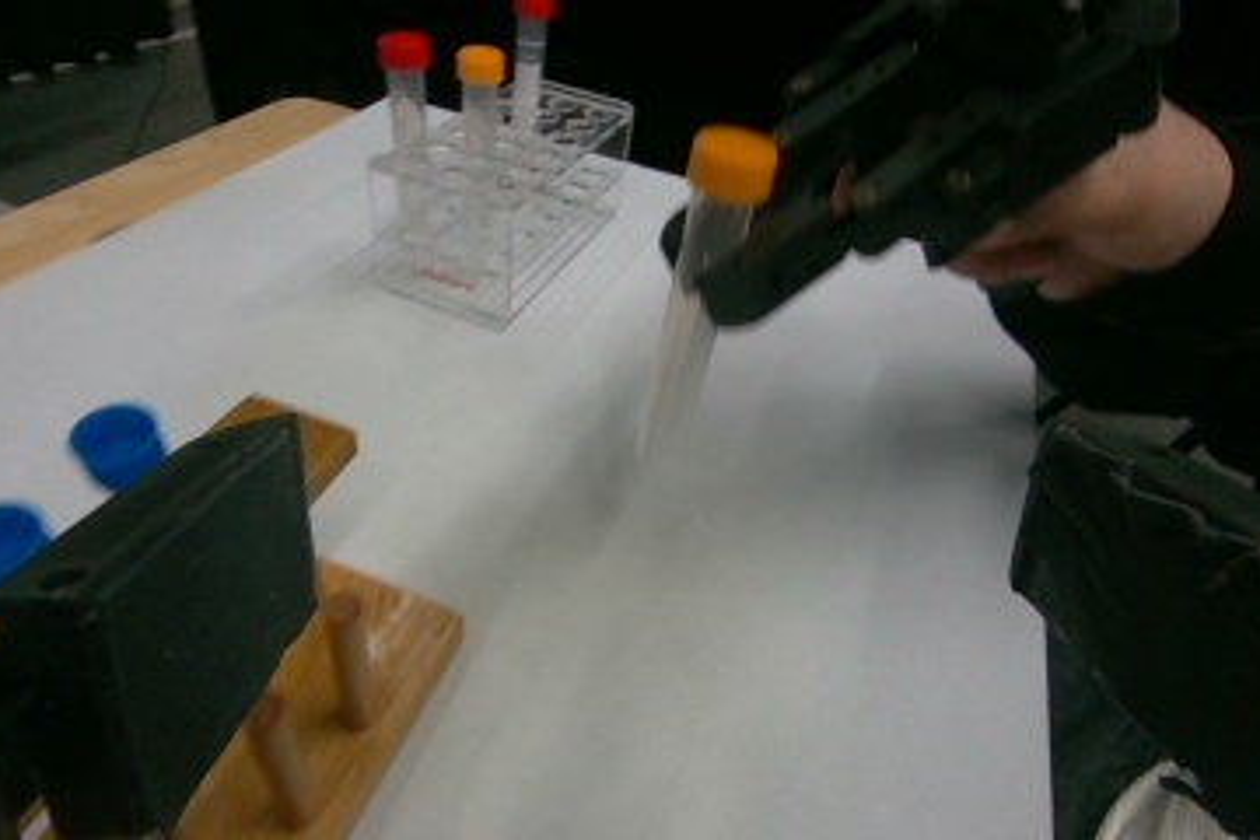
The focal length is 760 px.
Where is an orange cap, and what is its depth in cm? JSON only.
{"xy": [733, 155], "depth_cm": 18.0}
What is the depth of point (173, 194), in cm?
50.1
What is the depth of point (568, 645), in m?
0.265
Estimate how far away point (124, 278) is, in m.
0.394
